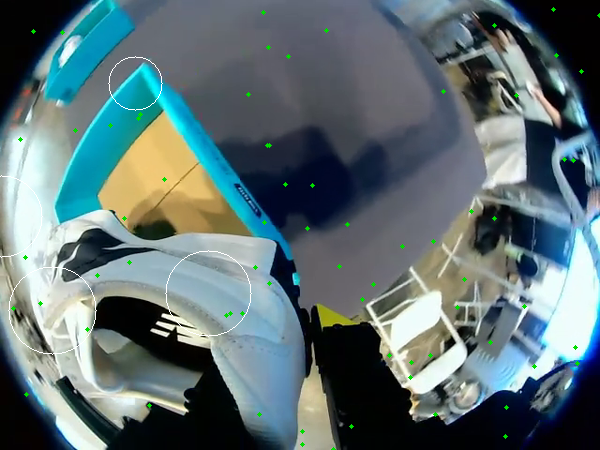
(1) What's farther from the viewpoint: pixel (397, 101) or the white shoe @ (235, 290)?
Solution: Between pixel (397, 101) and the white shoe @ (235, 290), the object deeper in the scene is pixel (397, 101).
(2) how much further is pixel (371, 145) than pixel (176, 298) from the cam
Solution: From the viewpoint, pixel (371, 145) is farther than pixel (176, 298) by approximately 276 mm.
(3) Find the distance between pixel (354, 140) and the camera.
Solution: The photo places pixel (354, 140) at a depth of 334 mm.
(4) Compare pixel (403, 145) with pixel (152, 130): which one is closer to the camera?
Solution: The nearer to the camera, of pixel (403, 145) and pixel (152, 130), is pixel (152, 130).
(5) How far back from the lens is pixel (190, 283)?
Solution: The photo places pixel (190, 283) at a depth of 72 mm.
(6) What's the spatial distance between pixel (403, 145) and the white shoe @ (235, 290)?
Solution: The distance of pixel (403, 145) from the white shoe @ (235, 290) is about 421 mm.
